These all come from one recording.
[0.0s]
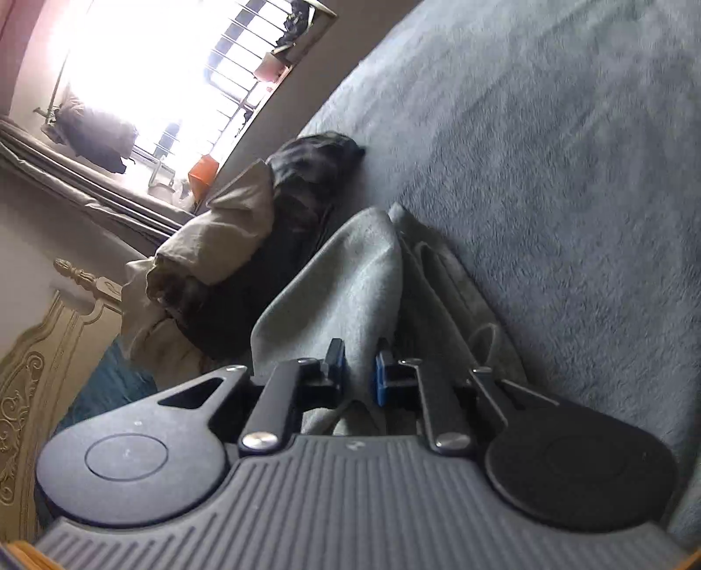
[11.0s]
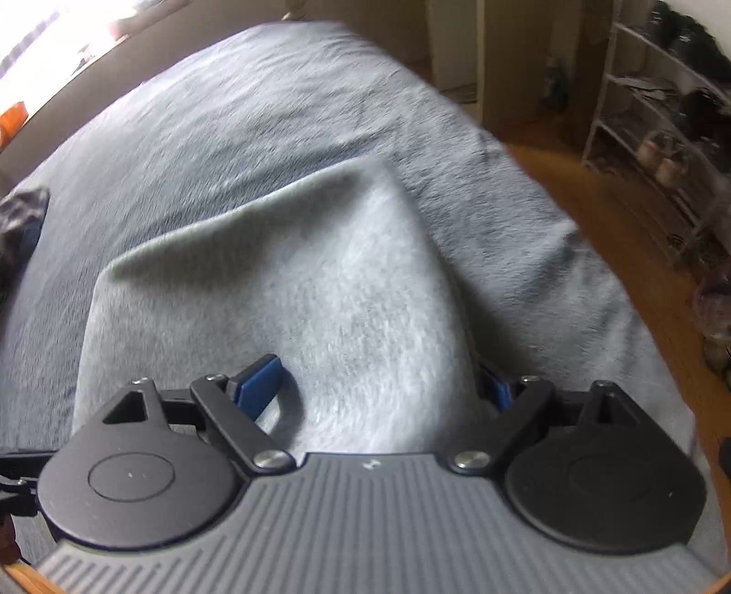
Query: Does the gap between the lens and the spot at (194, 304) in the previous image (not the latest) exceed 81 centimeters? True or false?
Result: False
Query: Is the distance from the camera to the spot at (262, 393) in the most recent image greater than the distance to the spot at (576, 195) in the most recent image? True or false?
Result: False
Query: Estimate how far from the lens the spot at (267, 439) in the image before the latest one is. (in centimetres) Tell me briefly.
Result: 6.0 centimeters or so.
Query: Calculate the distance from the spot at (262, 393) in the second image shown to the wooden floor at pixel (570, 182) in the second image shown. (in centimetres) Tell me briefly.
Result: Approximately 110.0 centimeters.
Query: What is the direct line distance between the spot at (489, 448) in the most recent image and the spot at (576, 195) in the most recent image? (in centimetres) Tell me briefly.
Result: Roughly 106.8 centimeters in a straight line.
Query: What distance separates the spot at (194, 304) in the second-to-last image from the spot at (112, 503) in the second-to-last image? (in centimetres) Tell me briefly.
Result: 48.9 centimeters or so.
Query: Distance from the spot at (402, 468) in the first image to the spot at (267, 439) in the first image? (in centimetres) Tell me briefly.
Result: Estimated: 2.8 centimeters.
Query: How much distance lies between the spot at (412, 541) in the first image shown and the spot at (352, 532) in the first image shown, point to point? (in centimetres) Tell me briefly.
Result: That's roughly 0.9 centimeters.
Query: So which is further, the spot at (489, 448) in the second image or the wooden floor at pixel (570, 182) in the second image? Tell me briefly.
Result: The wooden floor at pixel (570, 182) in the second image is more distant.
